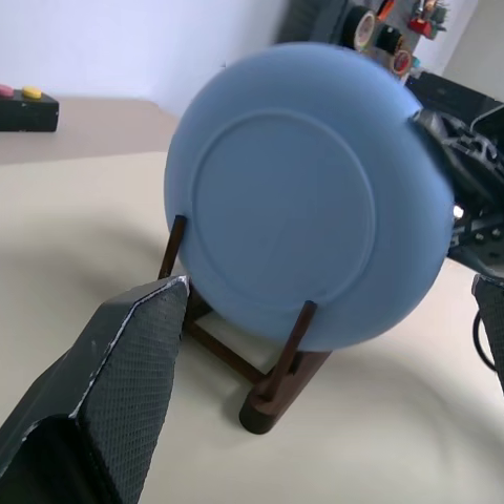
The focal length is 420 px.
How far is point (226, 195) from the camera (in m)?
0.251
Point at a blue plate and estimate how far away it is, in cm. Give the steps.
Pixel: (277, 233)
Opposite edges: (253, 57), (359, 341)
Apparent size = sqrt((359 - 253)^2 + (341 - 57)^2) = 303 px
Actual size ≈ 17.7 cm
Depth = focal length * actual size / apparent size = 420 * 17.7 / 303 = 24.5 cm
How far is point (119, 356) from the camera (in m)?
0.066
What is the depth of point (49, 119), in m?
0.547
